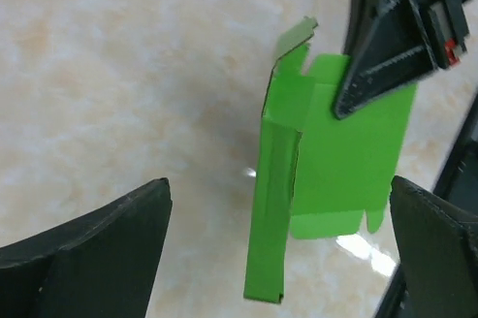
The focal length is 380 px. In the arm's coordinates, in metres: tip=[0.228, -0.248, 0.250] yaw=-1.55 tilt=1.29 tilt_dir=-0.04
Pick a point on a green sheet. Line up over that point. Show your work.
Green sheet: pixel (325, 172)
Spot straight below the gripper: (250, 226)
Gap right in the image ~ 0.067 m
Gap up in the image ~ 0.057 m
Image right, in the arm's axes = (cos(yaw), sin(yaw)) = (cos(-1.55), sin(-1.55)) = (0.021, -1.000)
Image up, in the arm's axes = (-sin(yaw), cos(yaw)) = (1.000, 0.021)
Move = gap right * image right + gap up * image up = 0.067 * (0.021, -1.000) + 0.057 * (1.000, 0.021) = (0.058, -0.066) m
Goal = tip + move = (0.228, -0.248) + (0.058, -0.066) = (0.286, -0.314) m
Length of the move = sqrt(0.058**2 + (-0.066)**2) = 0.088 m
Already lined up (within 0.02 m)? 0.088 >= 0.02, so no
